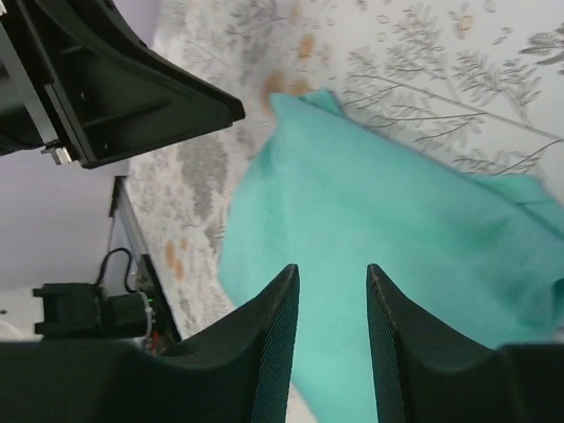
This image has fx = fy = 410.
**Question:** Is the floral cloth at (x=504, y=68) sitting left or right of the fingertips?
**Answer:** Right

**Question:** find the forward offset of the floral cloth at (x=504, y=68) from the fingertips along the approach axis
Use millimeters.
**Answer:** Roughly 103 millimeters

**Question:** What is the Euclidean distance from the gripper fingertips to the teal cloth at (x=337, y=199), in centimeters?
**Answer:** Roughly 10.2 centimeters

